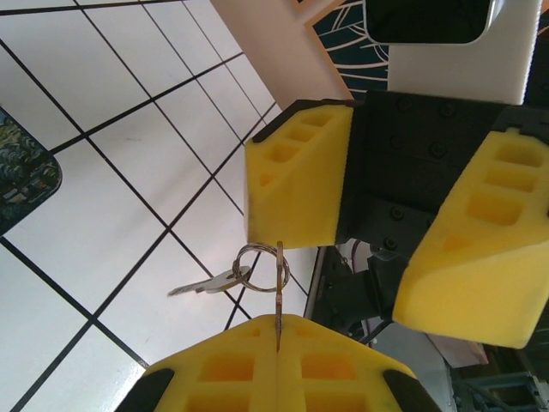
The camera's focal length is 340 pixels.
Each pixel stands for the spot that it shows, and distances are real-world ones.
A straight line from the point at x=179, y=56 to the point at x=445, y=161 would be 14.9 inches long.
Along the depth axis, the point at x=179, y=56 lies beyond the point at x=464, y=12 by 12.2 inches.
The point at x=445, y=161 lies at roughly 5.1 inches from the camera.
The distance between the lens and the point at x=449, y=128 is 5.0 inches.
Along the depth axis, the point at x=261, y=13 lies beyond the point at x=493, y=105 by 18.6 inches.
Judging by eye, the point at x=337, y=152 is 5.0 inches from the camera.
